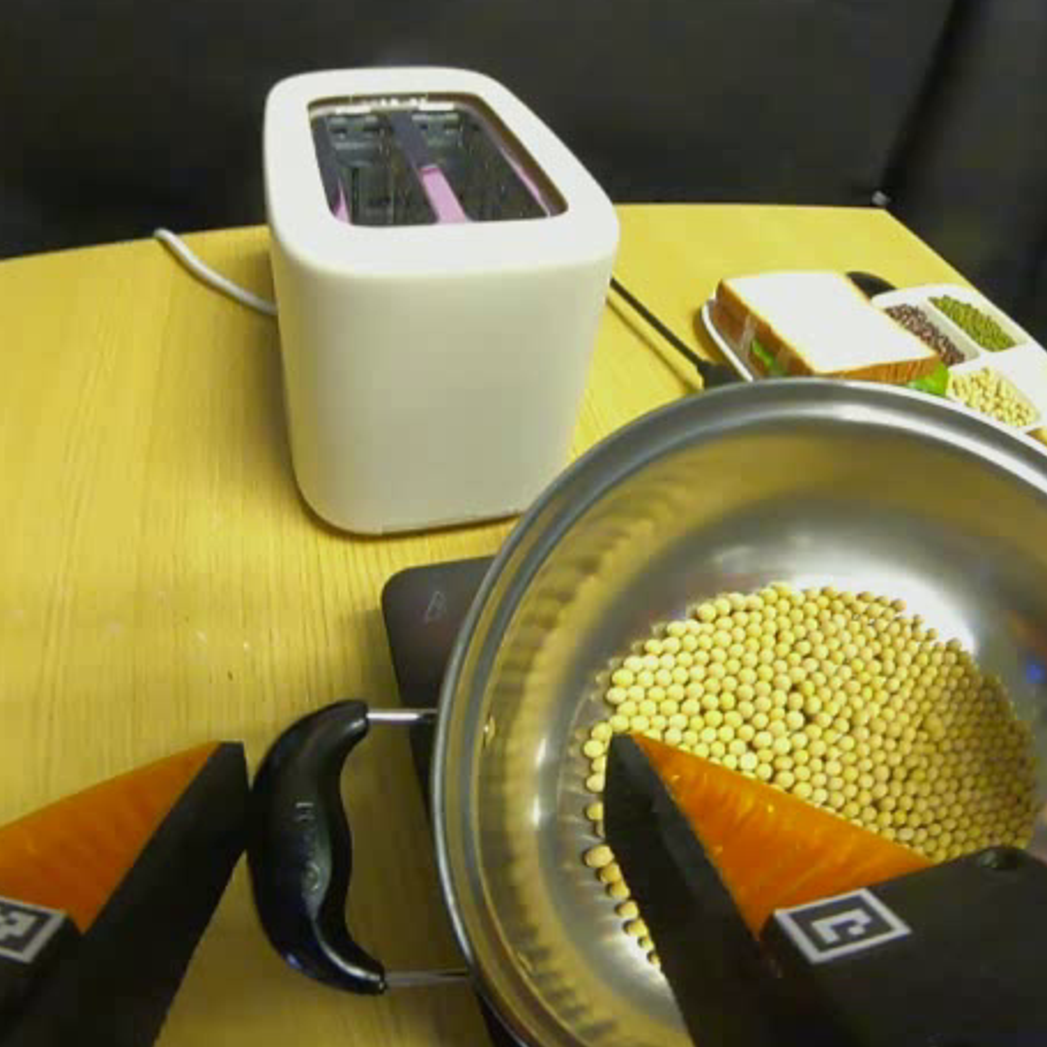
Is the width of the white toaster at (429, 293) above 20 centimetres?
No.

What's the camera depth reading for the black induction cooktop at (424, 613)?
24.3 centimetres.

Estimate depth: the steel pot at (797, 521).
22.6 centimetres.

